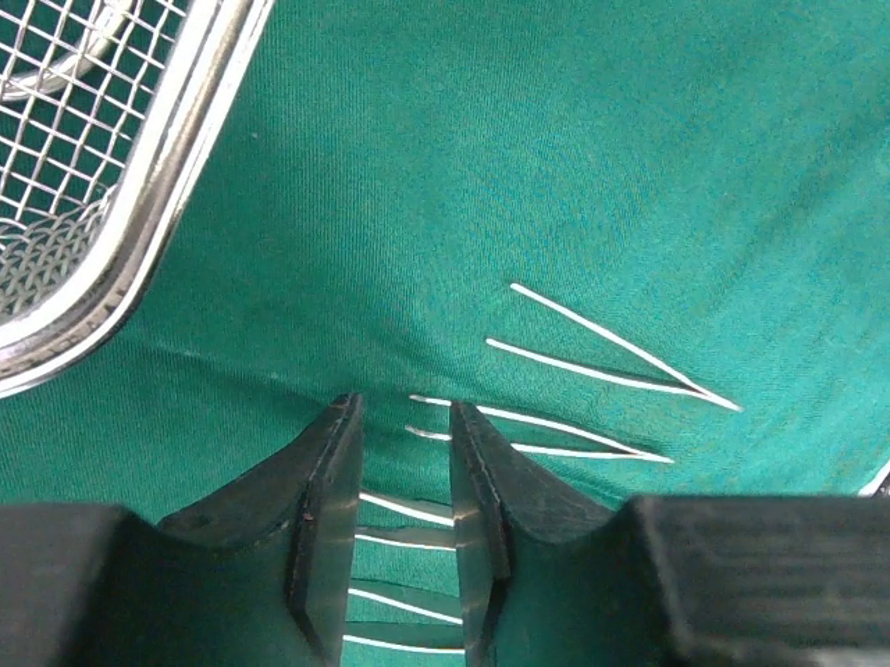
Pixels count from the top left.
**Question:** Tell me whether the green cloth at pixel (709, 166) is left or right of the end effector.
**Answer:** Right.

**Question:** From the tips of the fingers, how far forward along the approach axis is the green cloth at pixel (709, 166) in centimeters?
**Answer:** 5.7 centimeters ahead.

